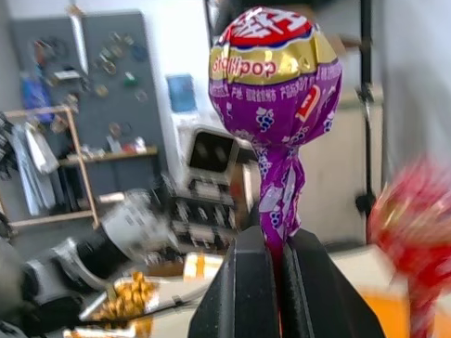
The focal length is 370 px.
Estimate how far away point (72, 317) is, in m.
0.348
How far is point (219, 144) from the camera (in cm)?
30.0
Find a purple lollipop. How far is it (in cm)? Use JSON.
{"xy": [275, 71], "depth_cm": 8.3}
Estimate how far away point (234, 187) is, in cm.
30.7
